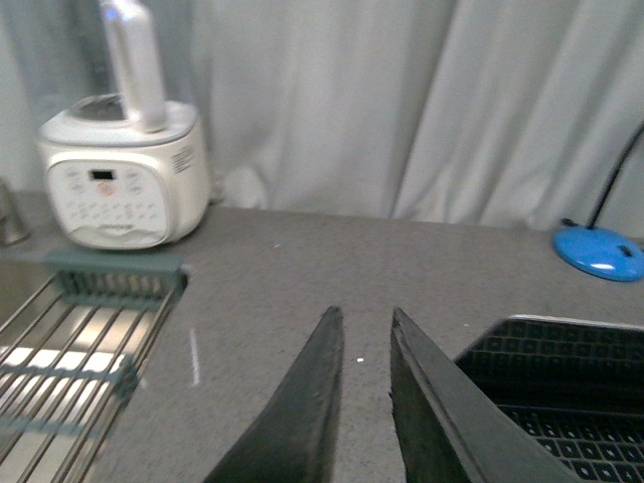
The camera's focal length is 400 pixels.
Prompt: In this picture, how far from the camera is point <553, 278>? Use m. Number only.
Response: 0.598

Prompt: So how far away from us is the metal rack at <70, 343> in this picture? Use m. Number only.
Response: 0.539

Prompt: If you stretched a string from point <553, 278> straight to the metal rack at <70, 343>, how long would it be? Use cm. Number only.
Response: 69.5

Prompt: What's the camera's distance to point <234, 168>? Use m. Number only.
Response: 0.731

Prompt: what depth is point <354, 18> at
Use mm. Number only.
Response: 547

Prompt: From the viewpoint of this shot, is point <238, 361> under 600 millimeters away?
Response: Yes

